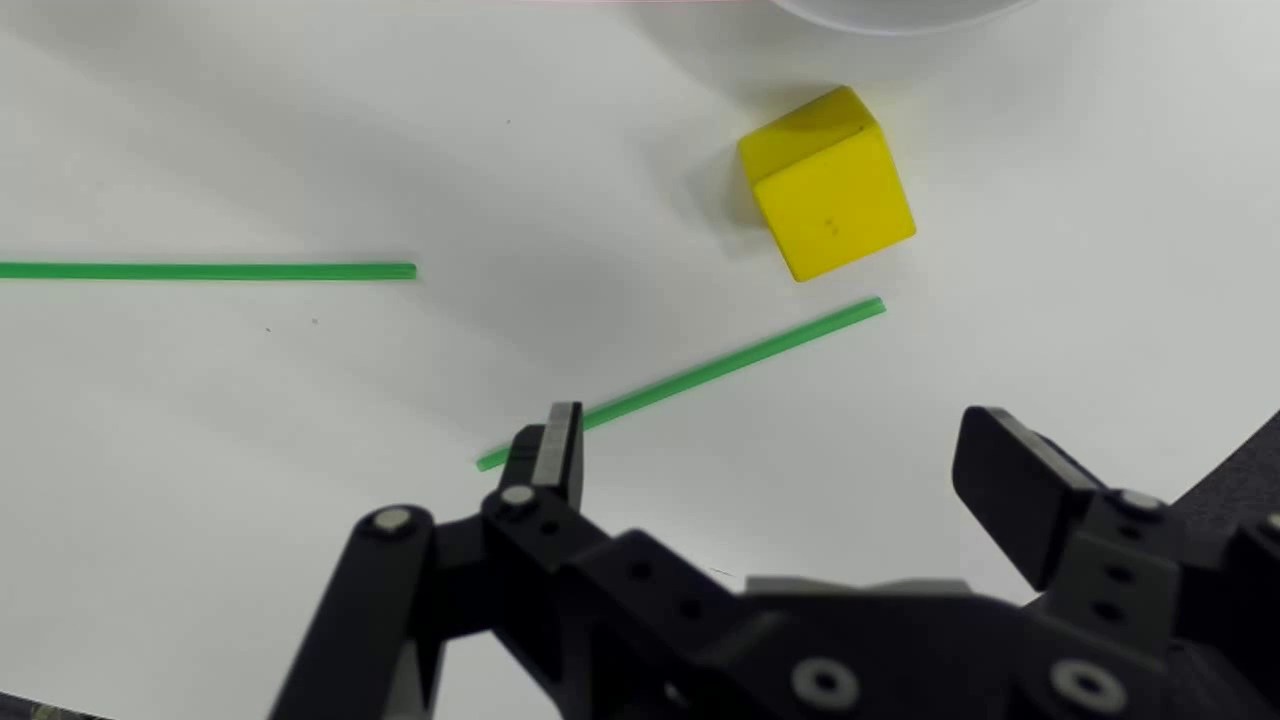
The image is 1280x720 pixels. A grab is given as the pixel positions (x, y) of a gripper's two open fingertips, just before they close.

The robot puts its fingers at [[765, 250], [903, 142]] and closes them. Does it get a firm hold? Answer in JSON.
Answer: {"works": true}

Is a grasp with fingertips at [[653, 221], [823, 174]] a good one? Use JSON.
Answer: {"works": false, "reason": "finger_hits_object"}

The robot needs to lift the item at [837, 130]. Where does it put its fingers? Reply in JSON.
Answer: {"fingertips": [[739, 218], [906, 139]]}

